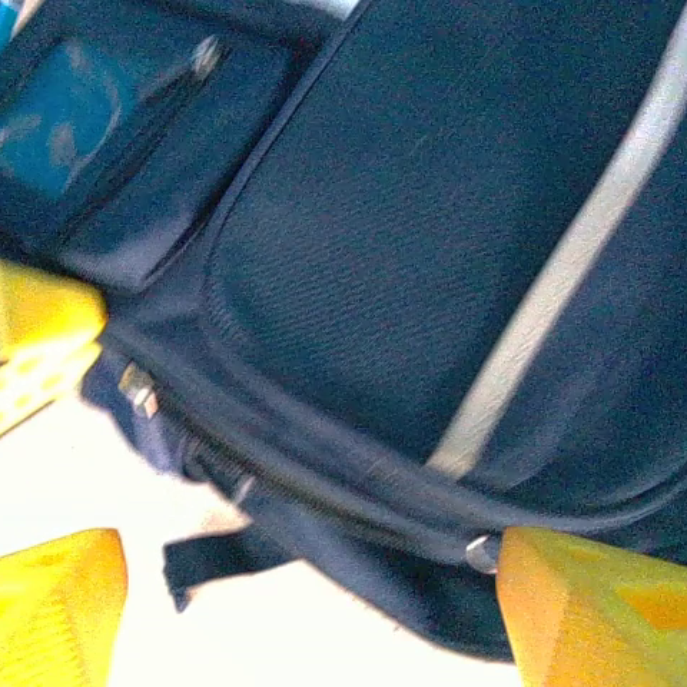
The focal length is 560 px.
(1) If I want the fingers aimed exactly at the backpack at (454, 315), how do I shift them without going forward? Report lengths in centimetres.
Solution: 4.2 to the right / 1.0 up
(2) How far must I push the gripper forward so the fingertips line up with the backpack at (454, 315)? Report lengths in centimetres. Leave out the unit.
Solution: 8.1
